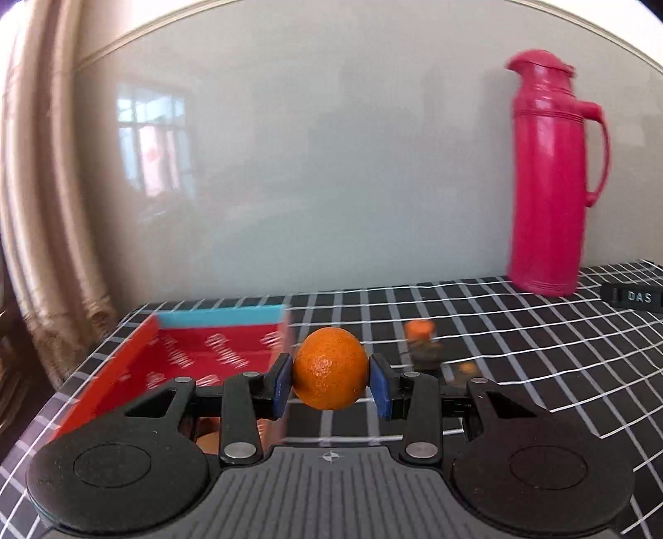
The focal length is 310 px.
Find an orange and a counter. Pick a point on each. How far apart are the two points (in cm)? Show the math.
Orange: at (330, 368), depth ≈ 12.8 cm
Counter: at (517, 331), depth ≈ 33.2 cm
Difference across the image ≈ 23.4 cm
Depth difference = 33.2 - 12.8 = 20.4 cm
Straight-line distance = √(difference across the image² + depth difference²) = √(23.4² + 20.4²) = 31.0 cm
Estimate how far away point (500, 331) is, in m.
0.34
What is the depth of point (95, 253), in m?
0.49
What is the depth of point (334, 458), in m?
0.06
